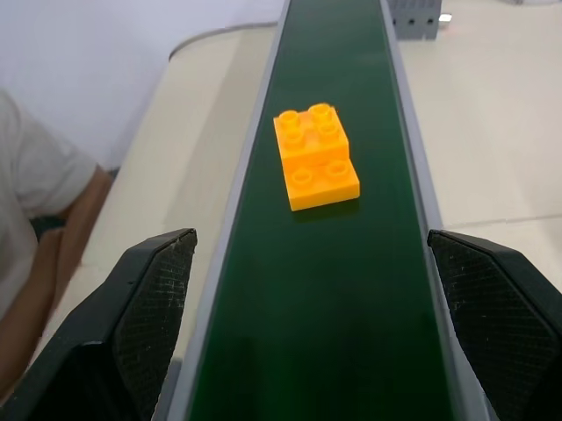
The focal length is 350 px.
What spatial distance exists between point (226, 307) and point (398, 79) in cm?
16.5

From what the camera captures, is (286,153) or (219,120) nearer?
(286,153)

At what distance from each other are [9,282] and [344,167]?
0.511m

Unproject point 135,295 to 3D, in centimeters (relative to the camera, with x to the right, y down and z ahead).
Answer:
(-2.7, 1.5, 6.3)

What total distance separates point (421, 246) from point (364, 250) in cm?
2.0

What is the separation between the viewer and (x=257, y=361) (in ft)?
0.364

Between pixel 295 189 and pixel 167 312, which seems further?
pixel 295 189

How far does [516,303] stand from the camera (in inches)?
2.52

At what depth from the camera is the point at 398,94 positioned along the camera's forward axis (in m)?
0.195

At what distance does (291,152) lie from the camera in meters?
0.155

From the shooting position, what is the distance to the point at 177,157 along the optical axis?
1.075 ft

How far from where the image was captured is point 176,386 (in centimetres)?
11.1

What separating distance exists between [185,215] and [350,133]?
0.503 ft

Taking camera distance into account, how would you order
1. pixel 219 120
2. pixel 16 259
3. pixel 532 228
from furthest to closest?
pixel 16 259
pixel 219 120
pixel 532 228

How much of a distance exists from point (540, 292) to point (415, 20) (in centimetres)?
39.2

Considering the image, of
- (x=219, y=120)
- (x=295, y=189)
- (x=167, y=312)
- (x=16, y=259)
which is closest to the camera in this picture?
(x=167, y=312)

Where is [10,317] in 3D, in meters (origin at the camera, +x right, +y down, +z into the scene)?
(-0.338, 0.133, 0.428)

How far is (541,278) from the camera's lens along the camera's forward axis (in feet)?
0.216

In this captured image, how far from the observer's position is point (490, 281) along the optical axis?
72mm

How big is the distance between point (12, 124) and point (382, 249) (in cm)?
53.6

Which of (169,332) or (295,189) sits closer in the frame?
(169,332)

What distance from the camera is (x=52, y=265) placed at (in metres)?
0.488

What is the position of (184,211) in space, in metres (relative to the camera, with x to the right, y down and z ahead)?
(-0.077, 0.000, 0.278)
